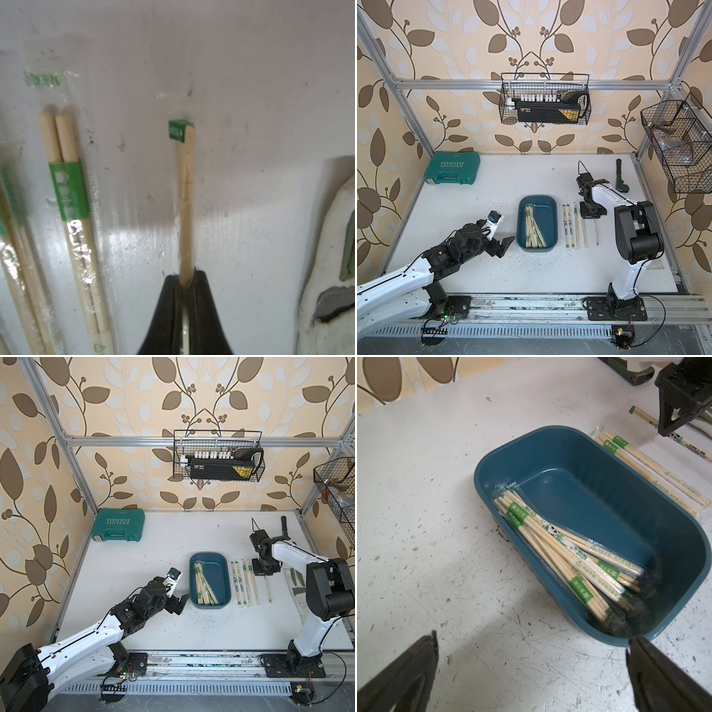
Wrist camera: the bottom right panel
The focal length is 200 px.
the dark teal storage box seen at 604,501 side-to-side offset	4 inches to the right
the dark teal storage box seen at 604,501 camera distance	12 inches
